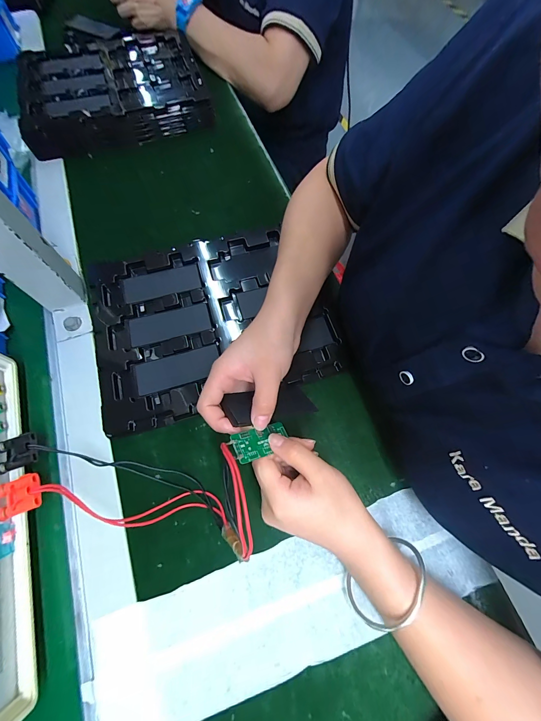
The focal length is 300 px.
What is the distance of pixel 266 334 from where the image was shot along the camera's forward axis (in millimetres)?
257

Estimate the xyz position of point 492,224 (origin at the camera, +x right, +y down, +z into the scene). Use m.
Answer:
(0.131, -0.080, 0.175)

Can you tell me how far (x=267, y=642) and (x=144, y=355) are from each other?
0.290 m

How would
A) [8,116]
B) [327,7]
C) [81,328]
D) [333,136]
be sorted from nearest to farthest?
[81,328]
[8,116]
[327,7]
[333,136]

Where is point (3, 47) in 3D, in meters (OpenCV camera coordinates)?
(-0.458, -0.536, 0.507)

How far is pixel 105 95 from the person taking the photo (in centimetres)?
44.6

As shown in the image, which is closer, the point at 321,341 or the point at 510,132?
the point at 510,132

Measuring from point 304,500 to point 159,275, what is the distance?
0.305 meters

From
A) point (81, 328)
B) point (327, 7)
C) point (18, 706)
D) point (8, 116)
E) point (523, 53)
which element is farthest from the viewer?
point (327, 7)

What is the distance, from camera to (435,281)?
0.660 ft

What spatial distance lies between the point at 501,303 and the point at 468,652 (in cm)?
23.4

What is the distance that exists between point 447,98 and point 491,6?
48 millimetres

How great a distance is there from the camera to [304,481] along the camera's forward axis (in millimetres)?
230

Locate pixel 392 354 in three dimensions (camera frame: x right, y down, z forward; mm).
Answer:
(98, -5, 238)

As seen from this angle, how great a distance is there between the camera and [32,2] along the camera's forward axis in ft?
1.808

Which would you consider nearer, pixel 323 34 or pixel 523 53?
pixel 523 53

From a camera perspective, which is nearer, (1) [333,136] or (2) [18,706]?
(2) [18,706]

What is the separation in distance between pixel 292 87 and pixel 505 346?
23.42 inches

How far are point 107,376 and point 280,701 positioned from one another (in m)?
0.319

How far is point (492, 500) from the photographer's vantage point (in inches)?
7.41

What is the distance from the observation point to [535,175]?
0.158 metres

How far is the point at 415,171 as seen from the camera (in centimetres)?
22.0

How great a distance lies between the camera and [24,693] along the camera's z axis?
213 millimetres
